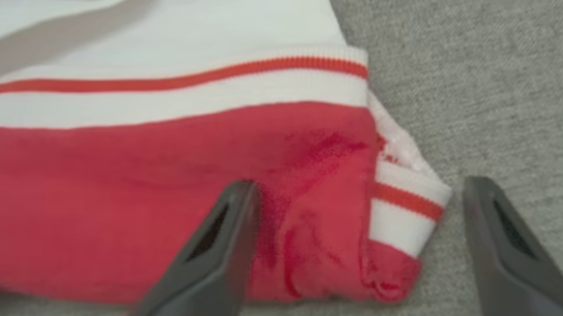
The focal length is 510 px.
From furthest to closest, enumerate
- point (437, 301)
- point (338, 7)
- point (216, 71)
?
1. point (338, 7)
2. point (216, 71)
3. point (437, 301)

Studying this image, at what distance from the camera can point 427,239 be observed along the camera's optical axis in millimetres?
103

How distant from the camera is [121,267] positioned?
0.12 metres

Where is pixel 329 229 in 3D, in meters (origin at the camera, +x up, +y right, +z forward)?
(-0.014, 0.010, 0.099)

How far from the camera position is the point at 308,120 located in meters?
0.11

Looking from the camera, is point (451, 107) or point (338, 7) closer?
point (451, 107)

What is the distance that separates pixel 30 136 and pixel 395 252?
9.5cm

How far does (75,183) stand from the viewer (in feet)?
0.42

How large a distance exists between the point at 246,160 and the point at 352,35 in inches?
1.98

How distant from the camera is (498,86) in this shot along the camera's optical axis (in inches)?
4.57

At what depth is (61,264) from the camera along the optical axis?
0.395 feet

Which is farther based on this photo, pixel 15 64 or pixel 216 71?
pixel 15 64

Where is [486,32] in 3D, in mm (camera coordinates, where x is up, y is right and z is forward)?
(32, 52, 125)

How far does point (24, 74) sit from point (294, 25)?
7.6 cm

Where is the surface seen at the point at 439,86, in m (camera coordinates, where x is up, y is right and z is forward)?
(0.018, 0.039, 0.121)

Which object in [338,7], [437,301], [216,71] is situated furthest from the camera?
[338,7]

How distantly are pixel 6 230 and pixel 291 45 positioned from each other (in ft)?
0.26

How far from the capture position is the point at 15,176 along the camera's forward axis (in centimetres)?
13.5

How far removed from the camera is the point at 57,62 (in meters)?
0.15

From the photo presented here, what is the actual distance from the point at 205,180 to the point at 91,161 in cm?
3.0

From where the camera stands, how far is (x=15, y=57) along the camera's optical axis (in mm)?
147

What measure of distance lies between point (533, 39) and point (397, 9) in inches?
1.47
